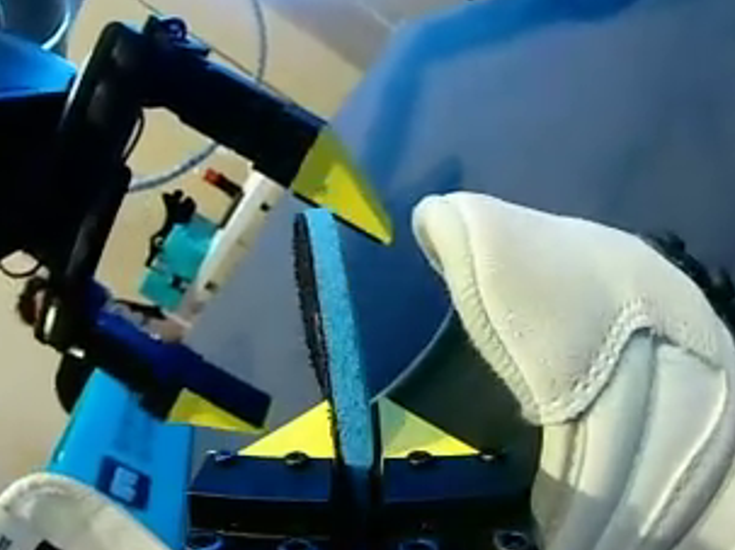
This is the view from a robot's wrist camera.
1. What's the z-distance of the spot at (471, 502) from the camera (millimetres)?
Its depth is about 77 mm.
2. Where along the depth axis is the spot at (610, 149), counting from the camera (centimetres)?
The spot at (610, 149) sits about 24.2 cm away.
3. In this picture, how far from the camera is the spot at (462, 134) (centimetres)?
It's roughly 40.9 cm from the lens.
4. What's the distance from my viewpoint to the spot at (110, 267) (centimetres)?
Approximately 244.6 cm.
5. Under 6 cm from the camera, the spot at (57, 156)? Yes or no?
No
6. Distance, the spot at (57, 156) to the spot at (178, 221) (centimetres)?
Straight line: 185.0 cm.
